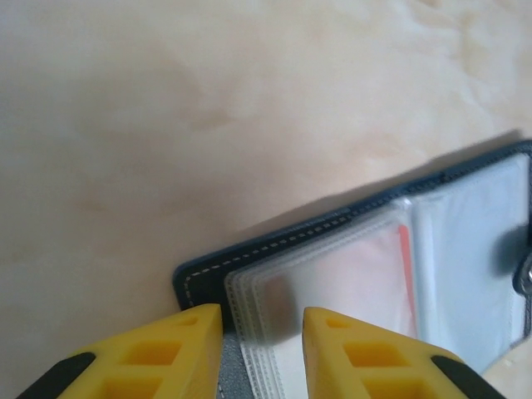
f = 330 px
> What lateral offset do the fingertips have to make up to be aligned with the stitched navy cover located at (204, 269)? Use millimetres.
left: 17 millimetres
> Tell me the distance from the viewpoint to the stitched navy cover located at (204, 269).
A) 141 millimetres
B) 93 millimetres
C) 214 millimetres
B)
